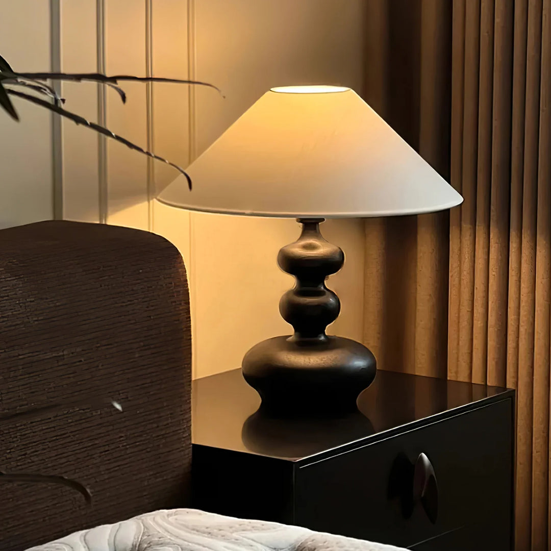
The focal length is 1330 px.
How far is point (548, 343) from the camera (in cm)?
242.7
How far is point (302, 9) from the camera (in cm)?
245.9
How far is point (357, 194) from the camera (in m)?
1.899
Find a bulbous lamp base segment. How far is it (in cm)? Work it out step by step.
Pixel: (309, 349)
Edge pixels: (308, 415), (311, 220)
Span in the image = √((311 - 308)² + (415 - 220)²) = 195 px
Physical span ≈ 29.6 cm
Distance = focal length × physical span / span in the image = 1330 × 29.6 / 195 = 201.9 cm
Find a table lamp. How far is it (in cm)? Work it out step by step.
Pixel: (309, 188)
Edge pixels: (307, 414), (312, 86)
Span in the image = √((312 - 307)² + (414 - 86)²) = 328 px
Physical span ≈ 48.3 cm
Distance = focal length × physical span / span in the image = 1330 × 48.3 / 328 = 195.9 cm
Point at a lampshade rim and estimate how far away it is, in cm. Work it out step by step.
Pixel: (316, 214)
Edge pixels: (157, 199), (457, 205)
Span in the image = √((457 - 157)² + (205 - 199)²) = 300 px
Physical span ≈ 42.6 cm
Distance = focal length × physical span / span in the image = 1330 × 42.6 / 300 = 188.9 cm
